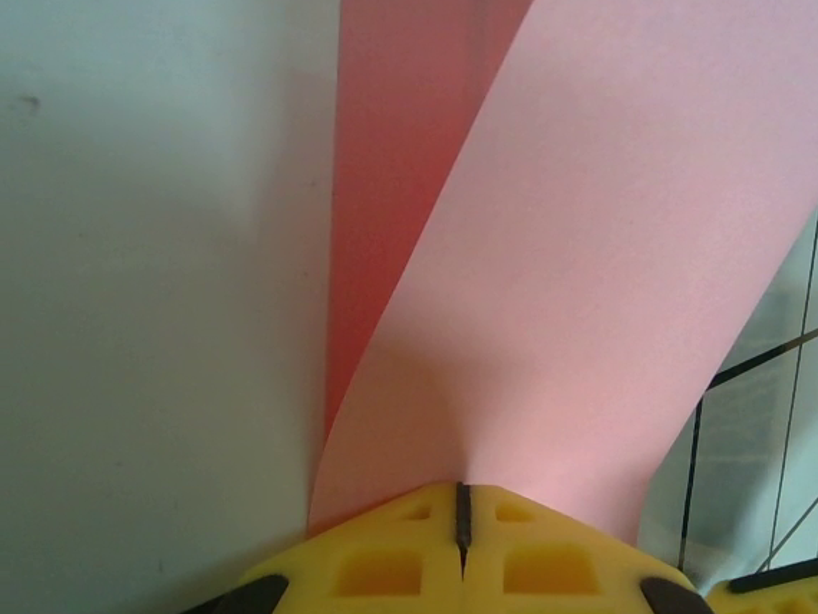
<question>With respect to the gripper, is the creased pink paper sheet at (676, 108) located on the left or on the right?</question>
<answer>right</answer>
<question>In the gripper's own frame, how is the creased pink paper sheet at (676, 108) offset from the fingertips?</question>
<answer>1.6 in to the right; 2.3 in up; 1.7 in forward</answer>
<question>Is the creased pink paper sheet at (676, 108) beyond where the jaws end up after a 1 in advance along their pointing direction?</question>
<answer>Yes</answer>
